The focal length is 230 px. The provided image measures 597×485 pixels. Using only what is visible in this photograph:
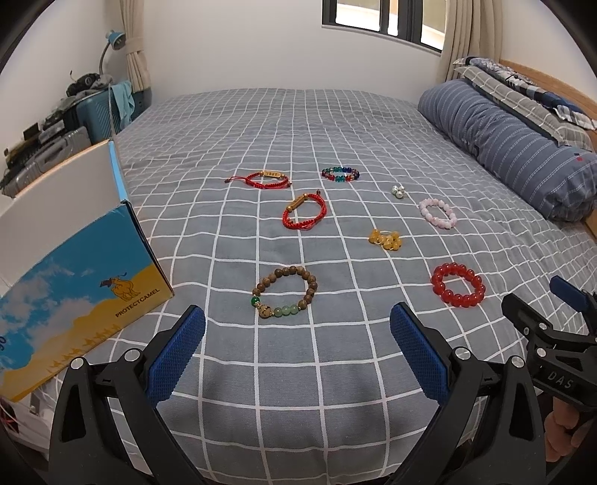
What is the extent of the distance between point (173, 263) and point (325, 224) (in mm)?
186

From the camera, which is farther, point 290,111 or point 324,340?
point 290,111

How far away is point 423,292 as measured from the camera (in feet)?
0.695

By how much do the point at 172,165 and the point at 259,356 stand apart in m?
0.444

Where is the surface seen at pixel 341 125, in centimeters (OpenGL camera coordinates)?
(15.0, 39.5, -68.0)

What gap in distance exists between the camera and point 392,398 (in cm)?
13.7

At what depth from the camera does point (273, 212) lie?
29.6 centimetres

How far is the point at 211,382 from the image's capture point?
0.482 feet

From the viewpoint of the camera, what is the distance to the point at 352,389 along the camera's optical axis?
0.481 feet

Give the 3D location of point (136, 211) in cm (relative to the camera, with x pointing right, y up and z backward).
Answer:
(-25.4, 5.3, -29.6)

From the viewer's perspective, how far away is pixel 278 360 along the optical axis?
16.6cm

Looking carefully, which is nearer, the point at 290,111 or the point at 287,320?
the point at 287,320

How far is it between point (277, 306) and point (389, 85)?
1.294 metres

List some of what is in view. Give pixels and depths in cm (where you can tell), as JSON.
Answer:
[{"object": "gold tube", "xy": [304, 212], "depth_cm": 29.8}, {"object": "wooden bead bracelet", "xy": [285, 296]}, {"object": "bed", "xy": [335, 123], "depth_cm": 69.7}, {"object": "gold plate", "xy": [270, 174], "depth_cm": 37.4}]

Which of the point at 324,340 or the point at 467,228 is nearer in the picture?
the point at 324,340

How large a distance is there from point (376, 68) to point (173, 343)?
53.17 inches

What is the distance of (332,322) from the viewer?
0.191 meters

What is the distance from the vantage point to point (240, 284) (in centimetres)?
21.7
